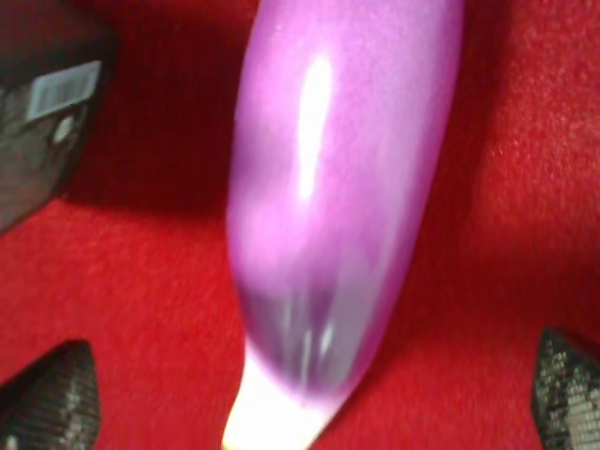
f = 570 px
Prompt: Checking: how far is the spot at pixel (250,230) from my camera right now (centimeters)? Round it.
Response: ~14 cm.

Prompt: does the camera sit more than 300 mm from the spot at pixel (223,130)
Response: No.

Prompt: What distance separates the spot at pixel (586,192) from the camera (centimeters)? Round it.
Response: ~17 cm.

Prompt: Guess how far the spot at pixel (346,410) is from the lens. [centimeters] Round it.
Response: ~21 cm.

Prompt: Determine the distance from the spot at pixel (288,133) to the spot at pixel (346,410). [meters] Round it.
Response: ~0.12 m.

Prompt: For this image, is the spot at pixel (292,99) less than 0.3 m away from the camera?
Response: Yes.

